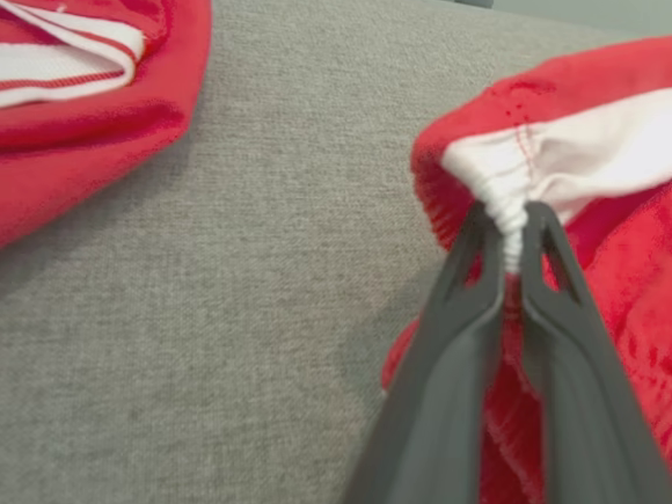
Which is at a greater distance from the camera, the point at (294, 87) or the point at (115, 394)? The point at (294, 87)
Distance from the point at (51, 265) to the point at (294, 87)? Approximately 91 mm
Distance from camera to the point at (176, 4): does it exceed 200 mm? (yes/no) No
